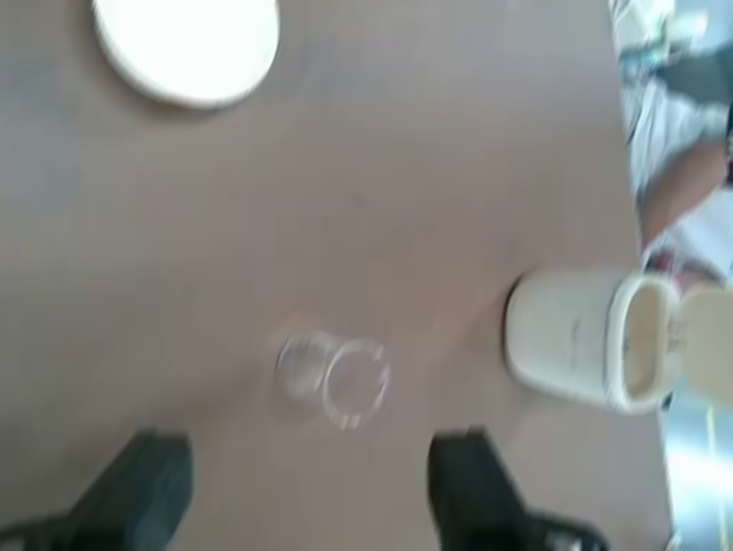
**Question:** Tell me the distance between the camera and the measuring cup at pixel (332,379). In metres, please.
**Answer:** 0.468 metres

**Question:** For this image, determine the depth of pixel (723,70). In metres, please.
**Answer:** 1.191 metres

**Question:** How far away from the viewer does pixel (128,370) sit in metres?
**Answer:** 0.371 metres

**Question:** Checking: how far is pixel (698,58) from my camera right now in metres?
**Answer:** 1.236 metres

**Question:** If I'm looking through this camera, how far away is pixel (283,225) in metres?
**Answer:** 0.439 metres

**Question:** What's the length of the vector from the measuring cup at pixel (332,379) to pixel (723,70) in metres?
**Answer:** 1.186 metres

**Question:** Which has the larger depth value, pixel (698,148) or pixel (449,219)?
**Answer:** Pixel (698,148)

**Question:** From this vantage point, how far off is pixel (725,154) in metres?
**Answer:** 1.091 metres

